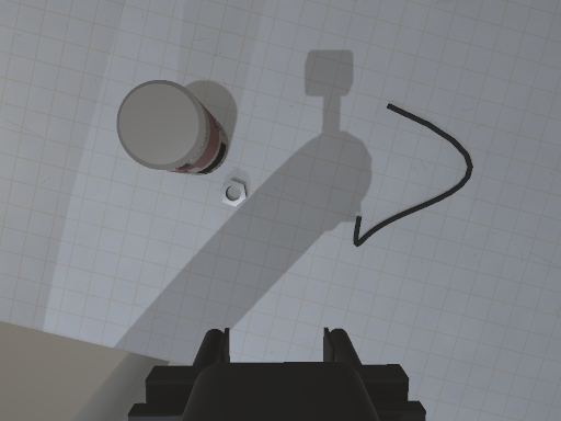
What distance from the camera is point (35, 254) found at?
366 mm

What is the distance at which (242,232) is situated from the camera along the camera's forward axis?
1.202ft

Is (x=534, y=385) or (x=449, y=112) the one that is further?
(x=534, y=385)

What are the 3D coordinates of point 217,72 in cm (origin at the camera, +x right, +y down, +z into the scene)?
(-6.8, -14.9, 35.3)

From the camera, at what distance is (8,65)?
1.148 feet

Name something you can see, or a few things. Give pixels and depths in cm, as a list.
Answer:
- can (170,129): 23.7 cm
- nut (226,189): 34.9 cm

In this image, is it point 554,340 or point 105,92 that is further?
point 554,340

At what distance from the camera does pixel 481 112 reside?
35.9 cm

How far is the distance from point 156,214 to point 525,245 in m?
0.420

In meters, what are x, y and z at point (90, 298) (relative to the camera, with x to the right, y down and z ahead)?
(-0.217, 0.101, 0.370)

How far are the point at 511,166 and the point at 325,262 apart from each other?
0.234 m

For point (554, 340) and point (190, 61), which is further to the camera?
point (554, 340)

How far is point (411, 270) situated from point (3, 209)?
0.463m

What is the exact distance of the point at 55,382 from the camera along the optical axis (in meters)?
1.228

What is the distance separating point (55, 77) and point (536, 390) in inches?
25.73

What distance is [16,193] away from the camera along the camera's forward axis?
0.360m

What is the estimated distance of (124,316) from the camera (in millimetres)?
372

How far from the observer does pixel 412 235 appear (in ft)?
1.209
